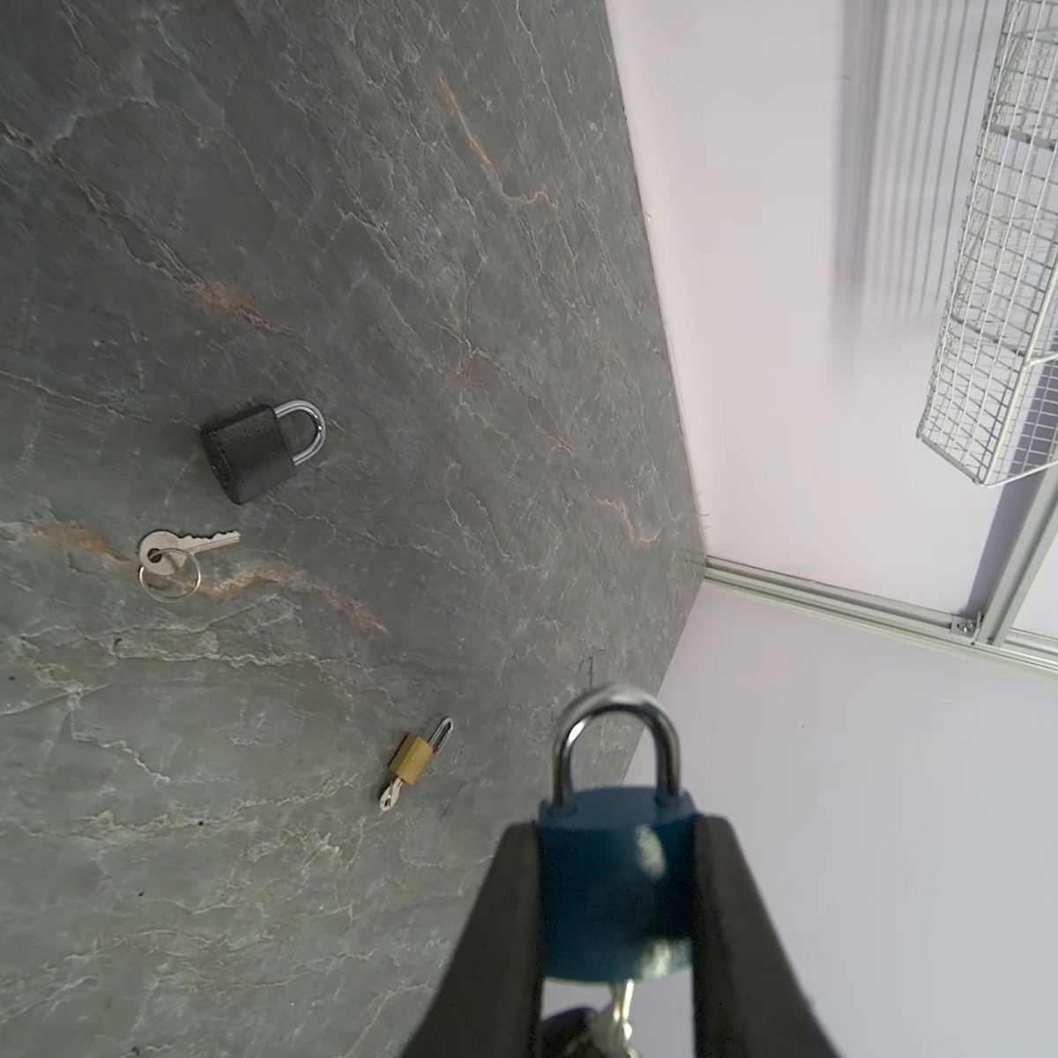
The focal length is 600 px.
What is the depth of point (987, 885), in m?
0.668
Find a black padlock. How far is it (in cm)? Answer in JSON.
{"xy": [254, 460], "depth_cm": 25.2}
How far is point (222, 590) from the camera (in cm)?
26.3
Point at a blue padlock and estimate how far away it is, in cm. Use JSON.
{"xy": [613, 831], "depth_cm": 8.8}
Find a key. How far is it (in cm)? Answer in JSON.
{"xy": [160, 545], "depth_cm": 23.5}
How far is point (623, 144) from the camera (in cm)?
48.5
